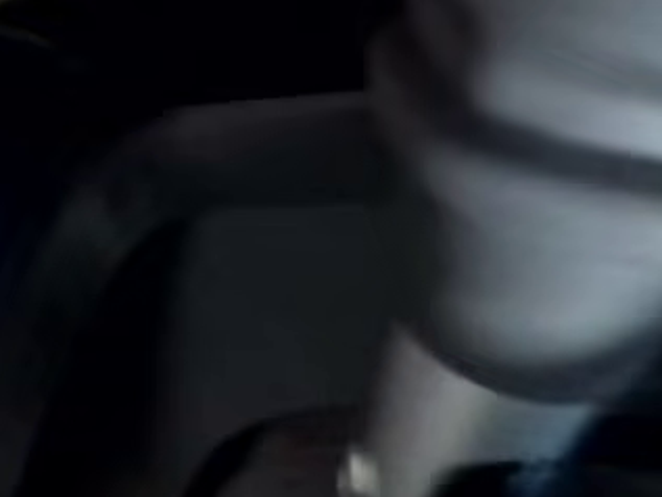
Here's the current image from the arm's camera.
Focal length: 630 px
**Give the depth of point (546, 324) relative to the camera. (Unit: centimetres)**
Point (546, 324) has a depth from the camera of 6.6 cm.

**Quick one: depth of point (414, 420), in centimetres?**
In camera coordinates, point (414, 420) has a depth of 8.6 cm.

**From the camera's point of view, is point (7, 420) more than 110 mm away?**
yes

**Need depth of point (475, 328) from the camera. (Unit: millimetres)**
The estimated depth of point (475, 328) from the camera is 72 mm.

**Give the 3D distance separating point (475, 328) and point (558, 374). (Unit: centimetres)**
The vector from point (475, 328) to point (558, 374) has a length of 1.2 cm.

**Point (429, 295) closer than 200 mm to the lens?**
yes

